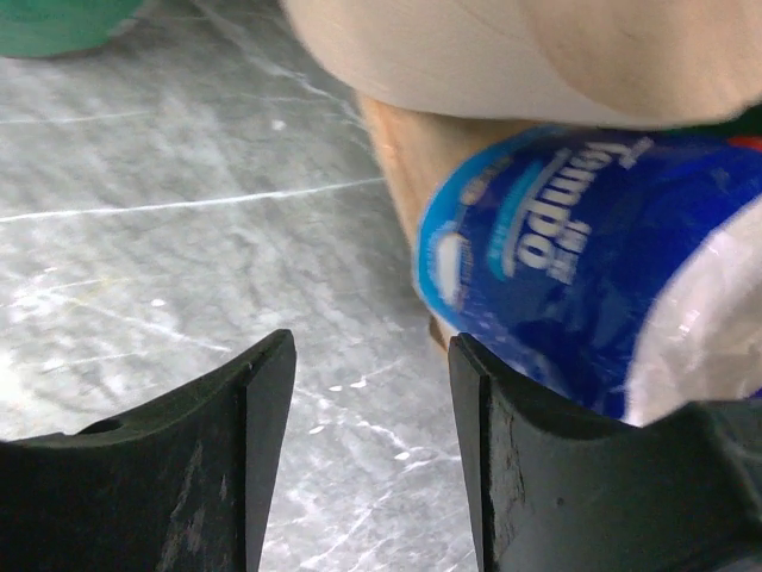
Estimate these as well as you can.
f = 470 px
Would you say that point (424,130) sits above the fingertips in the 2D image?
yes
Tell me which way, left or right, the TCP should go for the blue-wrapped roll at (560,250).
right
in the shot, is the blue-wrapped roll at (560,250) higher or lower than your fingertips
higher
